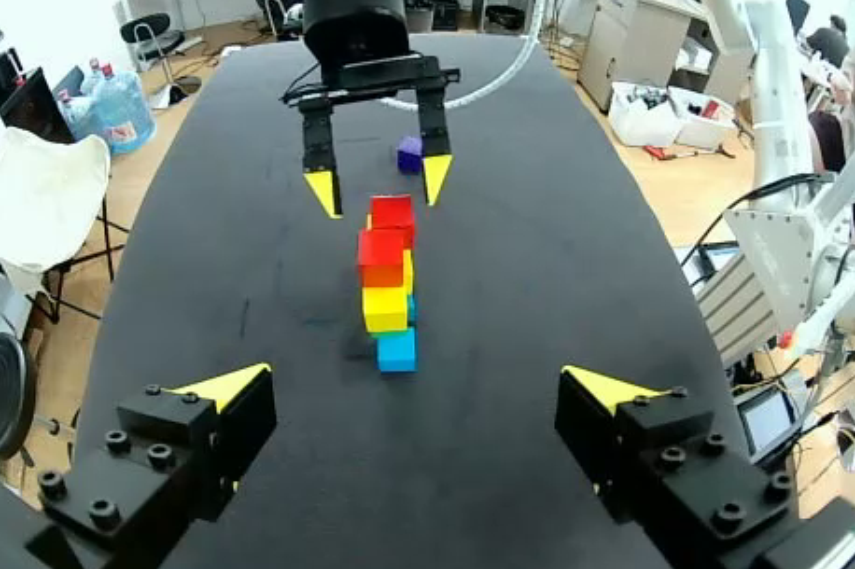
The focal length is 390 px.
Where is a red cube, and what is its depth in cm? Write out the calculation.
Pixel: (381, 247)
Edges: (380, 230), (380, 286)
Size in the image = 286 − 230 = 56 px
Real size ≈ 3.9 cm
Distance = focal length × real size / size in the image = 390 × 3.9 / 56 = 27.2 cm
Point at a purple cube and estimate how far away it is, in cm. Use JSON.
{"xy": [409, 146], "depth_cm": 47.4}
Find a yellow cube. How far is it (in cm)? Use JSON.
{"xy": [385, 305], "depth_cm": 27.4}
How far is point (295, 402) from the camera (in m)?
0.305
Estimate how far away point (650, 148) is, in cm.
181.0
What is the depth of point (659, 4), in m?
1.445
